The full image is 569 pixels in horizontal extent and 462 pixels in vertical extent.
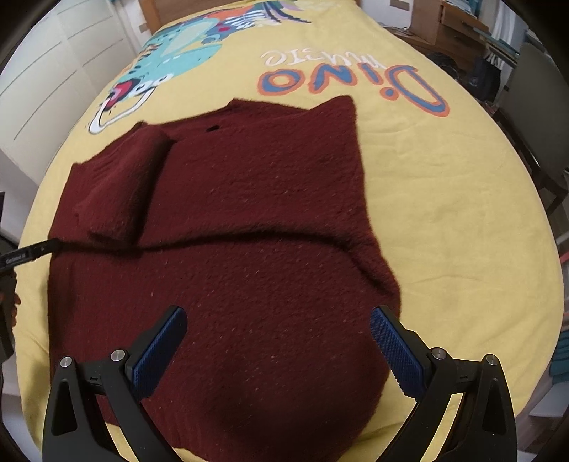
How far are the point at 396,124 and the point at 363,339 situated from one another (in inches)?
10.48

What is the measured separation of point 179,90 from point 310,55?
296 millimetres

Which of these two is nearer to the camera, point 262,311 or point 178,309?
point 178,309

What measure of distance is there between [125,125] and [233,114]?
0.284m

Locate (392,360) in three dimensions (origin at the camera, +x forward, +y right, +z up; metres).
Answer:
(0.079, 0.050, -0.053)

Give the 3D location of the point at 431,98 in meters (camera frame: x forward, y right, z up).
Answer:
(0.267, 0.280, 0.267)

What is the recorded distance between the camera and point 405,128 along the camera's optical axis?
23.2cm

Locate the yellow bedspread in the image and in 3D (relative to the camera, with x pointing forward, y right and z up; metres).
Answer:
(444, 198), at (0.191, 0.182, 0.049)

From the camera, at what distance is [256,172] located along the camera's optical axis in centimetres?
21.9

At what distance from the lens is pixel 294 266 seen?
181mm

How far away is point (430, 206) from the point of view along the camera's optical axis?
19.0 centimetres

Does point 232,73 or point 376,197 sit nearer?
point 376,197

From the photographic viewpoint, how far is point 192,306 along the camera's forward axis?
0.178 metres

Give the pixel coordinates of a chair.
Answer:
[533,117]

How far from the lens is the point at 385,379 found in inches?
5.41

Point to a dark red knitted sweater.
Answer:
[248,231]

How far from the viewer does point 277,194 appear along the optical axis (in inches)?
8.10

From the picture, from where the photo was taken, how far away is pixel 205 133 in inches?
9.89

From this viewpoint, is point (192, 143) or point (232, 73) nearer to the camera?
point (192, 143)

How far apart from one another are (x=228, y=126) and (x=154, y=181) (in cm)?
11.6
